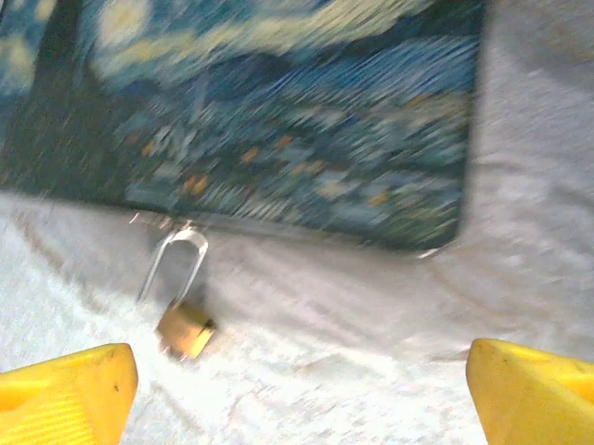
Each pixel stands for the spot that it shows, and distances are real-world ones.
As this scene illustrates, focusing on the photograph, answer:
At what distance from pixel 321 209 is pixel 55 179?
12.6cm

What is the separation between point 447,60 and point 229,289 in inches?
6.58

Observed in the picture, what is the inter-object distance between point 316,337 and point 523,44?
0.20 meters

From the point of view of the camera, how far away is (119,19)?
16.9cm

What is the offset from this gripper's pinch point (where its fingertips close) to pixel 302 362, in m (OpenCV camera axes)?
(0.001, 0.043, 0.109)

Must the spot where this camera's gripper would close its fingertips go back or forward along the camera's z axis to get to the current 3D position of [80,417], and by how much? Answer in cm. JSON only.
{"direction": "back", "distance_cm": 2.1}

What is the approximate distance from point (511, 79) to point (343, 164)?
0.449 ft

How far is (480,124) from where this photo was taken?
0.648 feet

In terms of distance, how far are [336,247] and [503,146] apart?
10.5cm

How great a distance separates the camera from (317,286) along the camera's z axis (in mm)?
207

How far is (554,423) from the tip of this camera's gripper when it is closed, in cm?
5.3

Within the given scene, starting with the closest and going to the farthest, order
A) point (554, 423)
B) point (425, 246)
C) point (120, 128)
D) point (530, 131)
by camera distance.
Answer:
point (554, 423) → point (425, 246) → point (120, 128) → point (530, 131)

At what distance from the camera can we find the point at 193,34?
6.09 inches

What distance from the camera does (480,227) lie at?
189 mm

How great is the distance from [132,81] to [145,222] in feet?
0.37

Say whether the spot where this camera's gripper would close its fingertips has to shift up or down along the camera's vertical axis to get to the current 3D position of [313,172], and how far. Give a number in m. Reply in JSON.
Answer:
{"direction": "up", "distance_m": 0.053}

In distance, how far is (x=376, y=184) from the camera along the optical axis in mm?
122

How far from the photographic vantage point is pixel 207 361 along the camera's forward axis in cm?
21.8

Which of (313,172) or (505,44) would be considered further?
(505,44)

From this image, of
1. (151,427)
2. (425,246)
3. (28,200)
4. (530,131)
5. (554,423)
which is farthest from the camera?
(28,200)

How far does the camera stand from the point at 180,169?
0.476 feet

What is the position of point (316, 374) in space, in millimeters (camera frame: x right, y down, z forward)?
(10, 83, 199)

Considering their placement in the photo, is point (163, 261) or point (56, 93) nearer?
point (56, 93)

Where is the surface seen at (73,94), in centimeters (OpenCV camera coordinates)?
(-10.6, -6.1, 16.9)

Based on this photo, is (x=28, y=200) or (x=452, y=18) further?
(x=28, y=200)

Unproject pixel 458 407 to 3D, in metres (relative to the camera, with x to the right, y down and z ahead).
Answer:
(0.079, 0.091, 0.177)

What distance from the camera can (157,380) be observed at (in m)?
0.23
